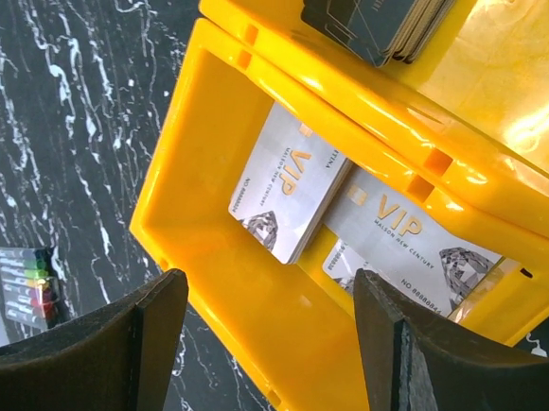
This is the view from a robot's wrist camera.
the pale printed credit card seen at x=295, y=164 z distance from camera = 8.7 inches.
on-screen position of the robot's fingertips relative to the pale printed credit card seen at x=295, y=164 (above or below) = Below.
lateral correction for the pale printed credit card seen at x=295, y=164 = Right.
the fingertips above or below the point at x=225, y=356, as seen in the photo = Above.
